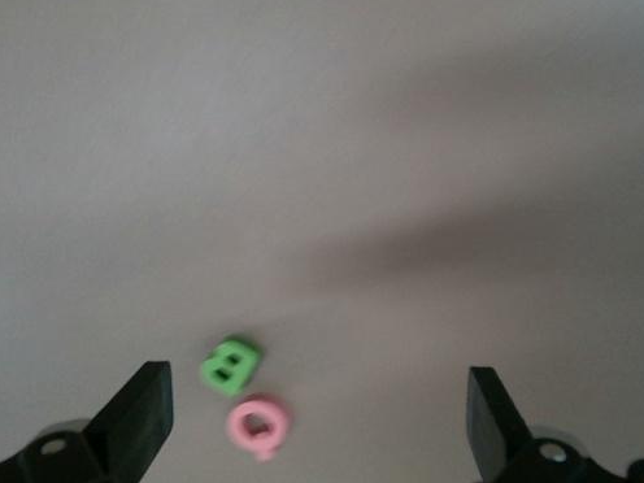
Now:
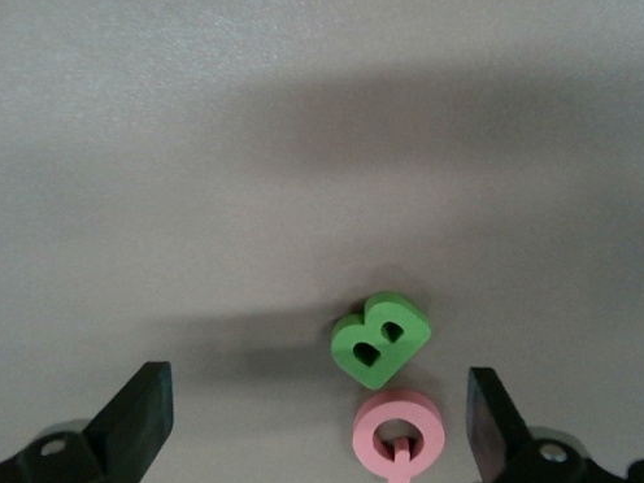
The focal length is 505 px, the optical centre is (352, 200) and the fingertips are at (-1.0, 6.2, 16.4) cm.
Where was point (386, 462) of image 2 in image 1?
[251, 443]
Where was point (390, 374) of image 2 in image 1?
[239, 386]
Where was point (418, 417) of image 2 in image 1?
[264, 411]
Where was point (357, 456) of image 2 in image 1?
[230, 439]
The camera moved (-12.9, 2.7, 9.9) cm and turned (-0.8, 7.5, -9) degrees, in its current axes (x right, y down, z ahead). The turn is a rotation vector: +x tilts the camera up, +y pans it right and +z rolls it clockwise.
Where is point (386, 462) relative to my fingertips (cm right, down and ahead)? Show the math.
In image 1: (251, 443)
Lens distortion: small
Corrected for the turn = (251, 443) rotated by (0.8, -7.5, 9) degrees = (143, 419)
Parallax in x = 143 - 386 = -243 px
Pixels from centre = 143 - 352 = -209 px
Depth = (focal length × move right - pixels from centre × move ahead) / parallax = (505 × (-12.9) - (-209) × 9.9) / (-243) = (-6514.5 - (-2069.1)) / (-243) = -4445.4 / (-243) = 18.3 cm
Right of the camera = (x - centre x) × depth / focal length = (386 - 352) × 18.3 / 505 = 1.2 cm
Down from the camera = (y - centre y) × depth / focal length = (462 - 200) × 18.3 / 505 = 9.5 cm
From the fingertips = (right, down, depth) - fingertips = (1.2, 9.5, 18.3) - (-1.0, 6.2, 16.4) = (2.2, 3.3, 1.9) cm
Between the fingers? no
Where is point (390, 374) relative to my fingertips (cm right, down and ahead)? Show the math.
In image 1: (239, 386)
Lens distortion: small
Corrected for the turn = (239, 386) rotated by (0.8, -7.5, 9) degrees = (139, 360)
Parallax in x = 139 - 390 = -251 px
Pixels from centre = 139 - 352 = -213 px
Depth = (focal length × move right - pixels from centre × move ahead) / parallax = (505 × (-12.9) - (-213) × 9.9) / (-251) = (-6514.5 - (-2108.7)) / (-251) = -4405.8 / (-251) = 17.6 cm
Right of the camera = (x - centre x) × depth / focal length = (390 - 352) × 17.6 / 505 = 1.3 cm
Down from the camera = (y - centre y) × depth / focal length = (374 - 200) × 17.6 / 505 = 6.1 cm
From the fingertips = (right, down, depth) - fingertips = (1.3, 6.1, 17.6) - (-1.0, 6.2, 16.4) = (2.3, -0.1, 1.2) cm
Between the fingers? maybe
